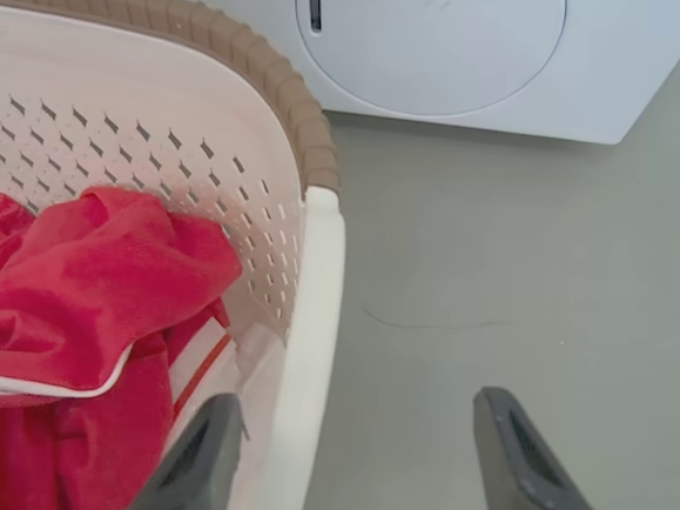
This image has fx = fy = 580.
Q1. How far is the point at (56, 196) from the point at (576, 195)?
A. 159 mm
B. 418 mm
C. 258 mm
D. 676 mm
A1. C. 258 mm

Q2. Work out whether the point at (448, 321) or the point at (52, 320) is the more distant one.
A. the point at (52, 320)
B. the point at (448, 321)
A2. B. the point at (448, 321)

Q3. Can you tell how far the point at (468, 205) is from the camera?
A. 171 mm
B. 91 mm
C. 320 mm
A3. C. 320 mm

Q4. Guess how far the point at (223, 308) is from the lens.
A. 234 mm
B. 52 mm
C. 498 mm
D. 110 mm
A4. A. 234 mm

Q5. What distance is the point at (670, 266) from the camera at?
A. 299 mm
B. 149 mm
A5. A. 299 mm

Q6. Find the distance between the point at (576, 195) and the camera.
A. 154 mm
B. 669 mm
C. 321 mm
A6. C. 321 mm

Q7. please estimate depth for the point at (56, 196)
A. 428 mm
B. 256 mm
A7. B. 256 mm

